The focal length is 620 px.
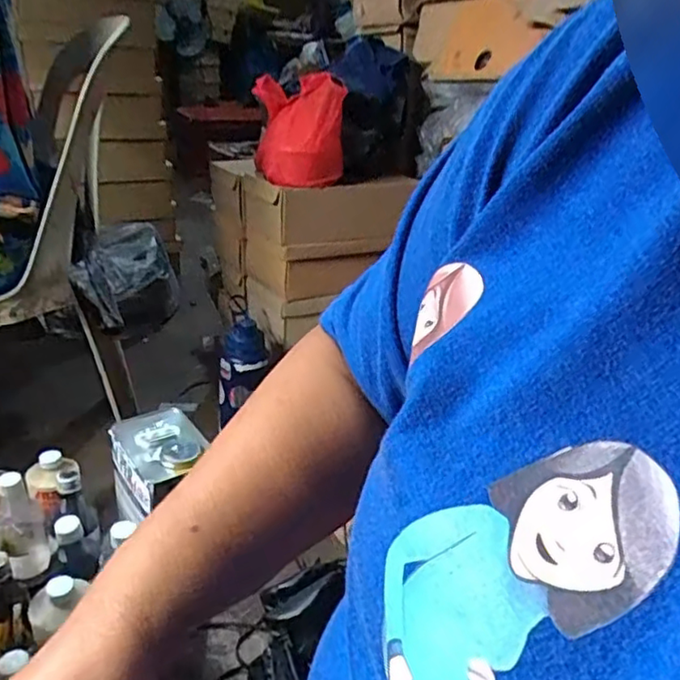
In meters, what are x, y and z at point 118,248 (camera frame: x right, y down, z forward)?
(-0.563, -0.234, 1.578)

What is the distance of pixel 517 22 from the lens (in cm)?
92.4

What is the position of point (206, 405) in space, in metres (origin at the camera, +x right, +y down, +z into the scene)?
(-0.293, 0.145, 1.363)

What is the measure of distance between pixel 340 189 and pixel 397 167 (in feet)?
0.55

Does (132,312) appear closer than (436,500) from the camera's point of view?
No

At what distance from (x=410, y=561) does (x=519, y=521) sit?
0.106 feet

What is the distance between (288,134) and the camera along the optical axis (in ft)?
3.41

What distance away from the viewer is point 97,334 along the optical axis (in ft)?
3.44

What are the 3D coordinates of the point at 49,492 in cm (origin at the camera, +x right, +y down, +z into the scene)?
(-42.6, 22.4, 91.1)

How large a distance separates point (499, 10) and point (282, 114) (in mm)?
387

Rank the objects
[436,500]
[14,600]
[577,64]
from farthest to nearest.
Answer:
[14,600] > [577,64] > [436,500]

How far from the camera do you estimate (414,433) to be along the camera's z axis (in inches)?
7.52

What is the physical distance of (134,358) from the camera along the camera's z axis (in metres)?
1.52

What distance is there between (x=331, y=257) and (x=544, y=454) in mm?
1011

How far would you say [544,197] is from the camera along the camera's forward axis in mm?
198

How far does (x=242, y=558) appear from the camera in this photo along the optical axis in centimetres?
28.4

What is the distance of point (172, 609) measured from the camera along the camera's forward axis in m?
0.26

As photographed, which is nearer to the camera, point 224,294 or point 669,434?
point 669,434

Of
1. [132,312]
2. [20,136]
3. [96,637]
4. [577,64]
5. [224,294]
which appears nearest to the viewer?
[577,64]

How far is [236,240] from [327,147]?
10.68 inches

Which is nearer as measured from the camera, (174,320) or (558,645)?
(558,645)

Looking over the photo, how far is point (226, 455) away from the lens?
0.31m

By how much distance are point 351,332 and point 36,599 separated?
617 millimetres
